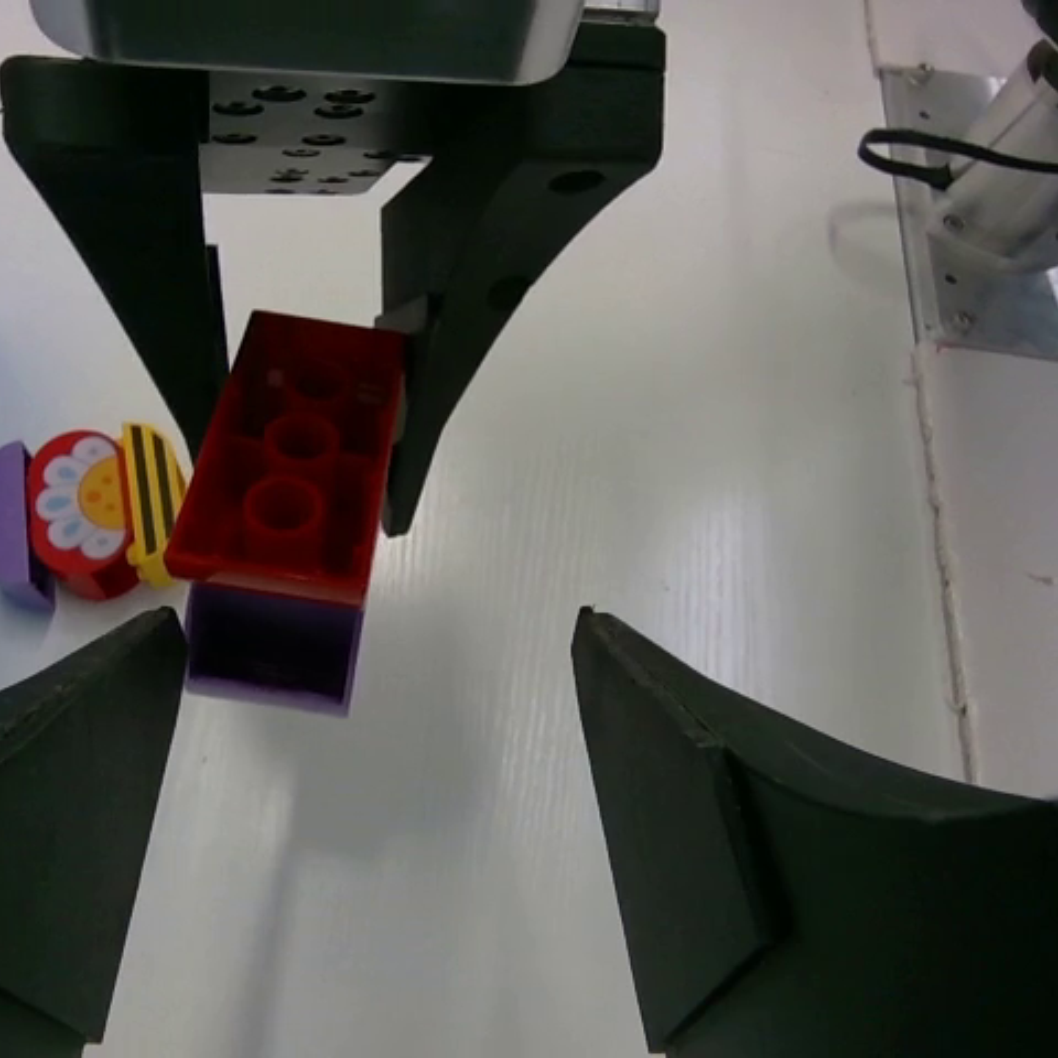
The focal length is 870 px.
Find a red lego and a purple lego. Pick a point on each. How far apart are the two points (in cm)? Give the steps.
Red lego: at (281, 512), depth: about 14.7 cm
Purple lego: at (261, 649), depth: about 15.8 cm
Offset across the image: about 2.5 cm
Depth offset = 15.8 - 14.7 = 1.1 cm
Total distance = sqrt(offset across the image^2 + depth offset^2) = sqrt(2.5^2 + 1.1^2) = 2.7 cm
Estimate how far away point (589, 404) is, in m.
0.41
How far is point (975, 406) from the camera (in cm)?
41.2
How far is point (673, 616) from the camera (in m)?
0.36
